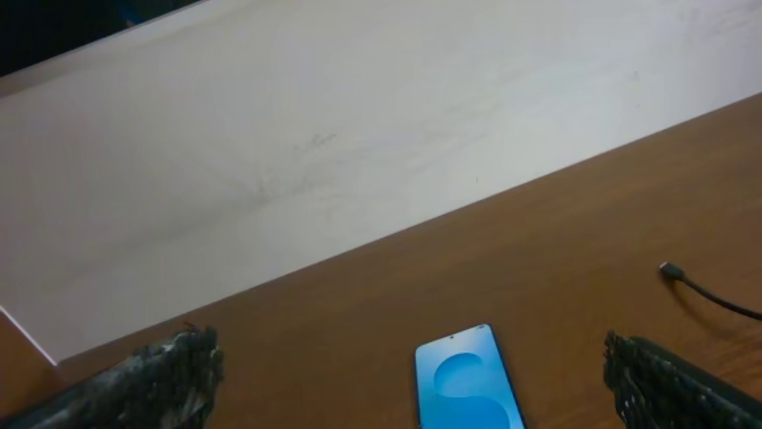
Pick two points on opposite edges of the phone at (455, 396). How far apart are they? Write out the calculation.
Actual span ≈ 7.2 cm
Edge pixels: (419, 409), (506, 380)
Apparent span = √((506 - 419)² + (409 - 380)²) = 92 px
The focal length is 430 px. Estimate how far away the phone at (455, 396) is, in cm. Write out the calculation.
Distance = focal length · actual span / apparent span = 430 · 7.2 / 92 = 33.7 cm
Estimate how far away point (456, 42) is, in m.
0.576
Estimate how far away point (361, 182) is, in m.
0.624
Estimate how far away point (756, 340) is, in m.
0.291
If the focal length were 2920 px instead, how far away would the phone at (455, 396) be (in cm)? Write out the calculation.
Distance = focal length · actual span / apparent span = 2920 · 7.2 / 92 = 228.5 cm
